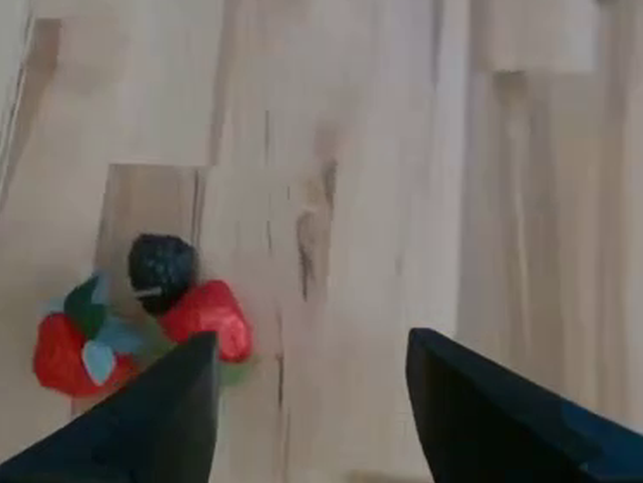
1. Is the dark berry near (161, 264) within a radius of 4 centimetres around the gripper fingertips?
No.
